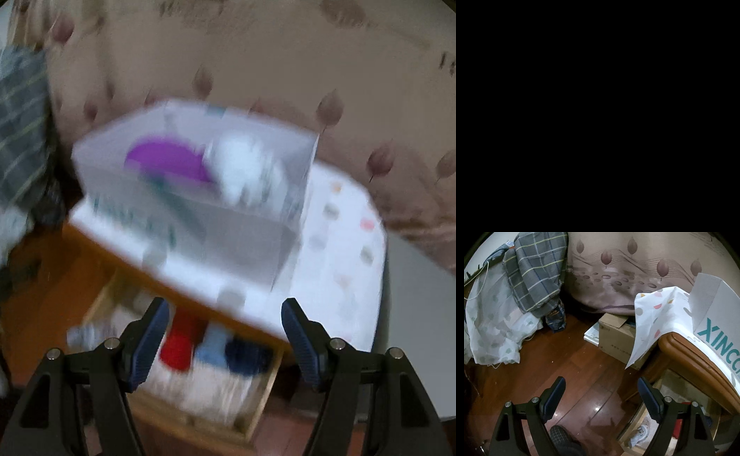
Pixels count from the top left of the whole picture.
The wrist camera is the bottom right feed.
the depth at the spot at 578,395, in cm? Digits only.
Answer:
52.1
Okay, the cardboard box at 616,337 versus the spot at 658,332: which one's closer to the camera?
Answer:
spot at 658,332
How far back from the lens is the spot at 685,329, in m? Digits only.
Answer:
0.135
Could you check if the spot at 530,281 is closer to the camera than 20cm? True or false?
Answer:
false
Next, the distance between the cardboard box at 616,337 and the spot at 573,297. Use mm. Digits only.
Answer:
487
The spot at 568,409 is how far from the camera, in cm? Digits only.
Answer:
46.6
